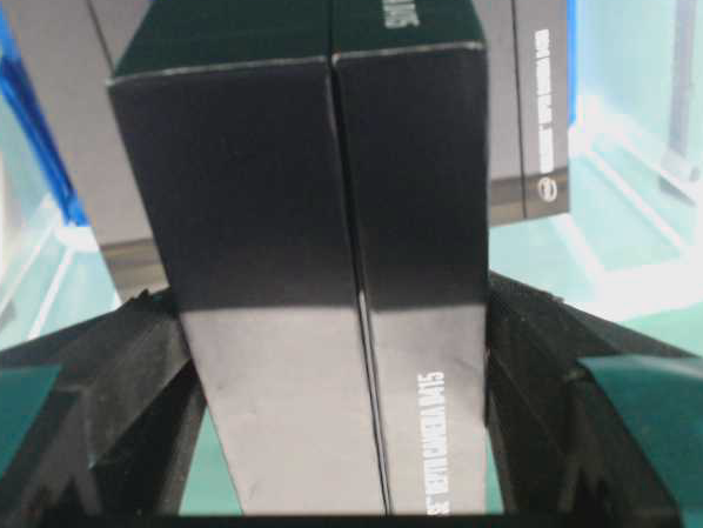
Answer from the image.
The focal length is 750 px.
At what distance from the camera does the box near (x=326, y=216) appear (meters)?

About 0.11 meters.

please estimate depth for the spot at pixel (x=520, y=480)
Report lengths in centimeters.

About 13 centimeters.

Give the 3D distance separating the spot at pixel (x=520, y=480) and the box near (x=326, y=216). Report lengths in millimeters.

About 55 millimeters.

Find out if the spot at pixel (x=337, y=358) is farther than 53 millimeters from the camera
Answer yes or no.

Yes.

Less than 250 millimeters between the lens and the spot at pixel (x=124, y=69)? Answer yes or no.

Yes.

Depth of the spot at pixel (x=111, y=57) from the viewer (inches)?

About 11 inches.

